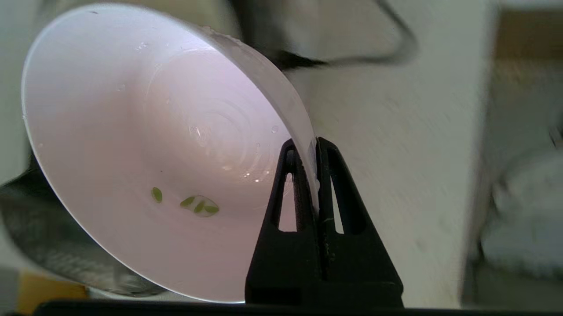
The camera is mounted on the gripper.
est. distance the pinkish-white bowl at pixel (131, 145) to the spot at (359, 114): 12.0 inches
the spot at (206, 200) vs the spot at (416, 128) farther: the spot at (416, 128)
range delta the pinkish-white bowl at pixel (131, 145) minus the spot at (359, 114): -8.4 inches
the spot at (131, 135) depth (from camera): 7.4 inches
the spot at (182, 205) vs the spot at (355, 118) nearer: the spot at (182, 205)
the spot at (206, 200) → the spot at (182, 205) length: 0.7 inches
